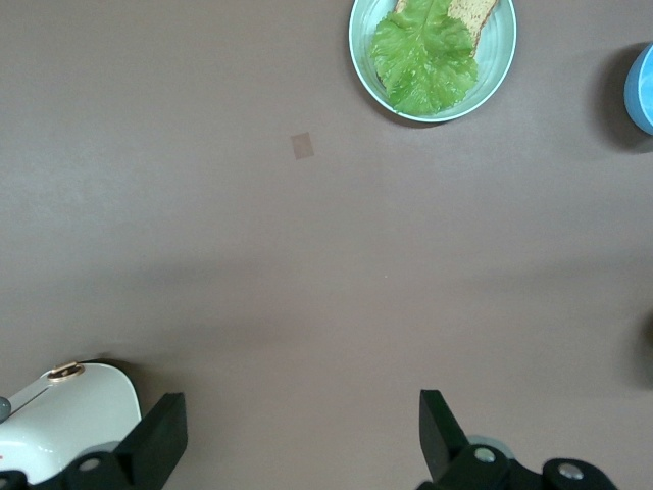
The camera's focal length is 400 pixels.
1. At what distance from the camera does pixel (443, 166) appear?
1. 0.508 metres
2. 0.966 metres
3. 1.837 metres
1
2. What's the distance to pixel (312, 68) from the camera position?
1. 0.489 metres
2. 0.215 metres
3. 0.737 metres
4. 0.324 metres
1
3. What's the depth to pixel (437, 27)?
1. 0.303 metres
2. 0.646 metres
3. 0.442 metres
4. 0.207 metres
3
